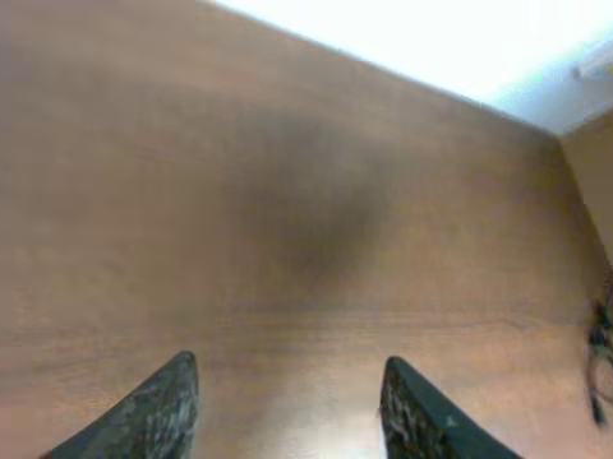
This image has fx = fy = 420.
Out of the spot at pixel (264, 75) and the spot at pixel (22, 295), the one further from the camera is the spot at pixel (264, 75).
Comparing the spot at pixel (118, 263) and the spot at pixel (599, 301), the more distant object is the spot at pixel (599, 301).
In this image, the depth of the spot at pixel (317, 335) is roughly 396 mm.
